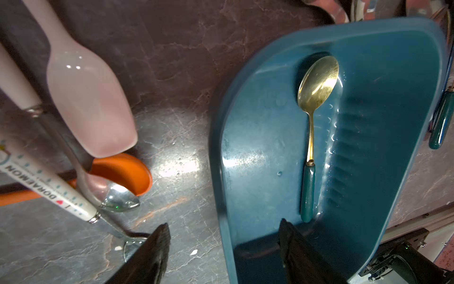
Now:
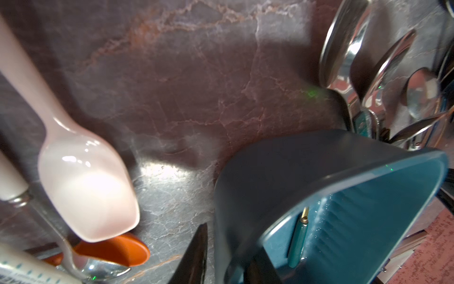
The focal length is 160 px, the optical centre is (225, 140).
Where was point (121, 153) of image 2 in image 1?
[117, 77]
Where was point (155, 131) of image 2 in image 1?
[144, 55]
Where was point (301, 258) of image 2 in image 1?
[317, 213]
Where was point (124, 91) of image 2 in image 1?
[111, 12]
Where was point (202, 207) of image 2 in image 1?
[200, 143]
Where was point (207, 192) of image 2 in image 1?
[202, 125]
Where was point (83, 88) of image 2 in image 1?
[77, 10]
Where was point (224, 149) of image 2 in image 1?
[212, 76]
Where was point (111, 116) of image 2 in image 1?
[104, 38]
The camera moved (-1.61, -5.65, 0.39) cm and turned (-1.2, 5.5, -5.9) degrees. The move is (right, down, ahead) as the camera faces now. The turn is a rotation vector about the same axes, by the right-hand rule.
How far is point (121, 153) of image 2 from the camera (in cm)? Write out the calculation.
Same point in image 1: (117, 77)
Lens distortion: small
With the camera's turn undone = (117, 77) rotated by (1.2, -5.5, 5.9) degrees = (100, 56)
Parallax in y = 56 - 153 = -97 px
Pixels from centre = 56 - 140 = -84 px
Depth = (focal length · move down - pixels from centre · move ahead) / parallax = (160 · (-5.65) - (-84) · 0.39) / (-97) = (-904 - (-32.76)) / (-97) = -871.24 / (-97) = 9.0 cm
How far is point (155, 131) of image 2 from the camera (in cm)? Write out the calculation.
Same point in image 1: (144, 55)
Lens distortion: small, but non-square pixels can throw off triangulation
Estimated depth ≈ 9.7 cm
